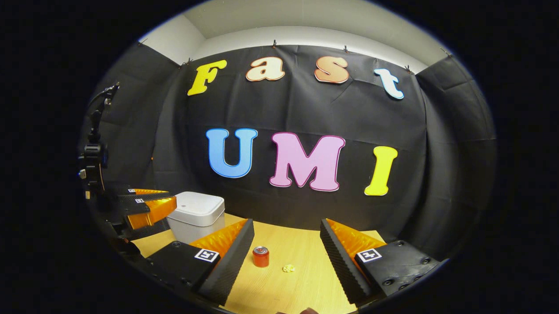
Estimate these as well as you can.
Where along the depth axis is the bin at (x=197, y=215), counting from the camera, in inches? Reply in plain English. Roughly 13.4in from the viewpoint.
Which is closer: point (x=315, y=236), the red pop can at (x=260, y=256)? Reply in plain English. Pretty sure it's the red pop can at (x=260, y=256).
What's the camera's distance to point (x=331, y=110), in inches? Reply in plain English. Point (x=331, y=110) sits about 24.9in away.
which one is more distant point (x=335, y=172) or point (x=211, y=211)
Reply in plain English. It would be point (x=335, y=172).
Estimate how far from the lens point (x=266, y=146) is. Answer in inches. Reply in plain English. Maybe 27.8in.
